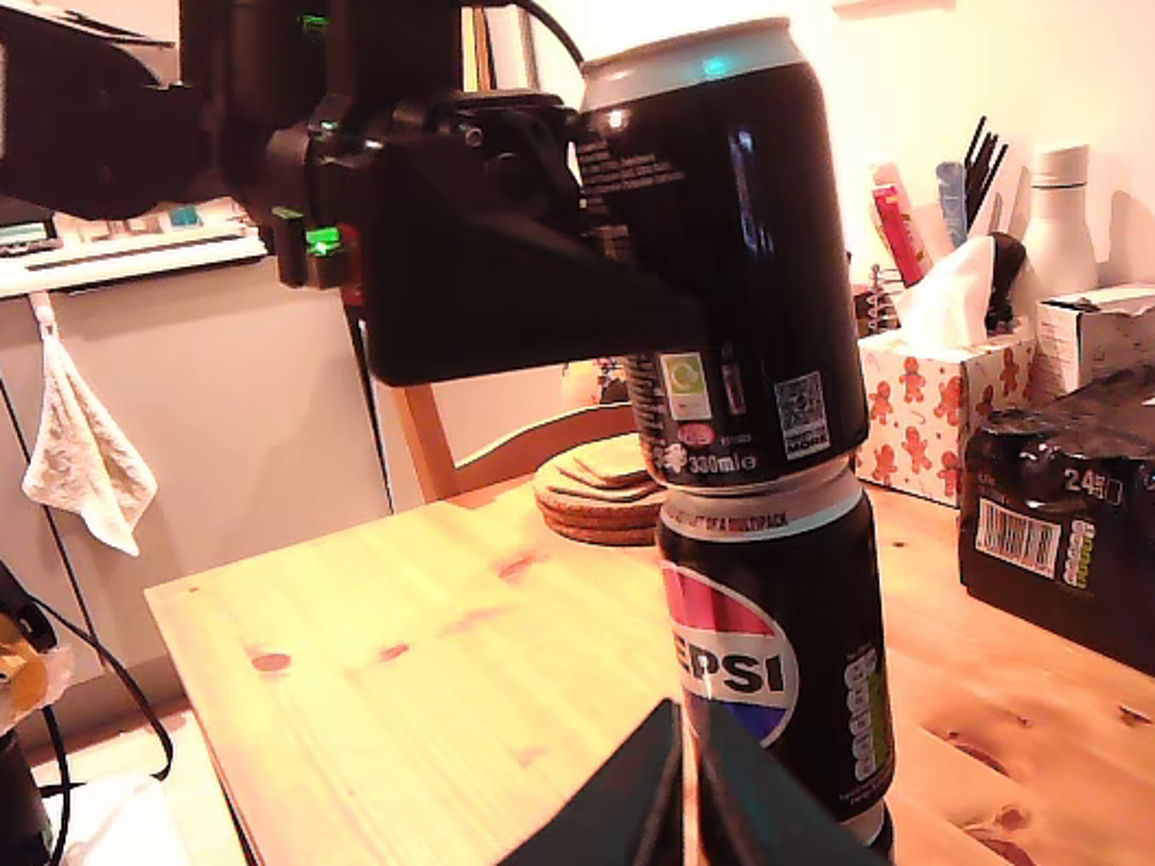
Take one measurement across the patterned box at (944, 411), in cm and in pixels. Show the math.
Actual span ≈ 12.4 cm
Opposite edges: (941, 501), (947, 350)
Apparent span = √((947 - 941)² + (501 - 350)²) = 151 px
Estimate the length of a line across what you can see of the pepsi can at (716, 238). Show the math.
Actual span ≈ 10.7 cm
Opposite edges: (686, 37), (754, 487)
Apparent span = √((754 - 686)² + (487 - 37)²) = 455 px
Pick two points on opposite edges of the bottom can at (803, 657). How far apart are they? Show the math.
Actual span ≈ 6.1 cm
Opposite edges: (682, 673), (884, 648)
Apparent span = √((884 - 682)² + (673 - 648)²) = 204 px
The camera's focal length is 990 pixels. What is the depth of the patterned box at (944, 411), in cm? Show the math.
Distance = focal length · actual span / apparent span = 990 · 12.4 / 151 = 81.3 cm
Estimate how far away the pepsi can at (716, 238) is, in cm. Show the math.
Distance = focal length · actual span / apparent span = 990 · 10.7 / 455 = 23.3 cm
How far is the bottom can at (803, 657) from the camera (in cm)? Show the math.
Distance = focal length · actual span / apparent span = 990 · 6.1 / 204 = 29.6 cm
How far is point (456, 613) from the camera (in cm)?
72.4
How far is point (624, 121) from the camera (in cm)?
23.0
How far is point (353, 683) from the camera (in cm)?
64.7
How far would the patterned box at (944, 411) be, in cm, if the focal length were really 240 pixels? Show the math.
Distance = focal length · actual span / apparent span = 240 · 12.4 / 151 = 19.7 cm
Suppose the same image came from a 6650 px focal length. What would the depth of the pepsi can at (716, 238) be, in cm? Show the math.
Distance = focal length · actual span / apparent span = 6650 · 10.7 / 455 = 156.4 cm
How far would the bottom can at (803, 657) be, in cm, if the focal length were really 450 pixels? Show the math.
Distance = focal length · actual span / apparent span = 450 · 6.1 / 204 = 13.5 cm
